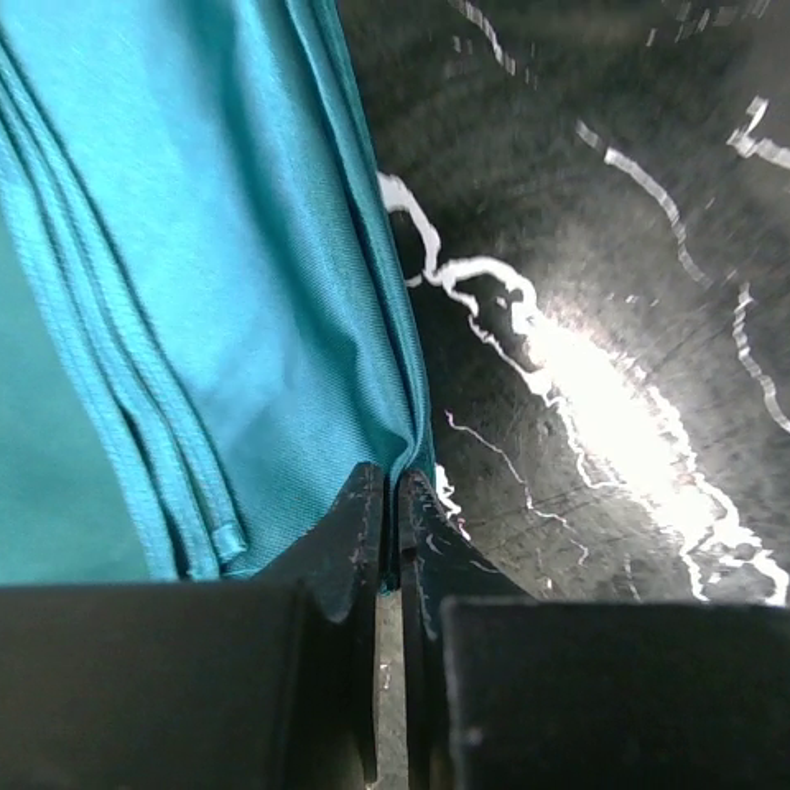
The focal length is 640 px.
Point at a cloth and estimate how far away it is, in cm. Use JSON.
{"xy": [181, 157], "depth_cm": 17.2}
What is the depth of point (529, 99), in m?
0.167
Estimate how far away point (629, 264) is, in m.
0.172
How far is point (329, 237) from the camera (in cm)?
16.4
